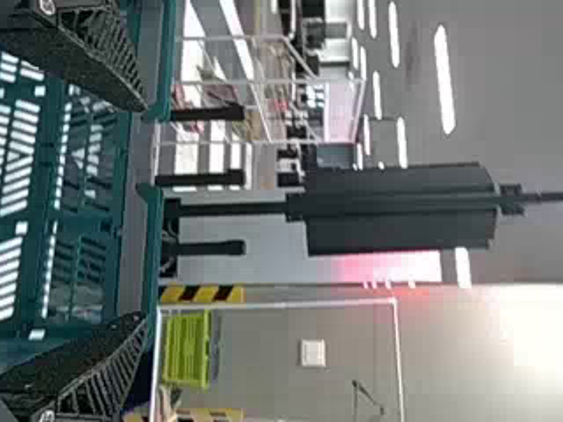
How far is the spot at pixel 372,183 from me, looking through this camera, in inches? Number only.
56.0
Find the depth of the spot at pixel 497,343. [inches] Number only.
74.7
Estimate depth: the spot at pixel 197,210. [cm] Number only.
143.9
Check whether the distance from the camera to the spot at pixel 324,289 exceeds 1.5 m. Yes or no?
yes
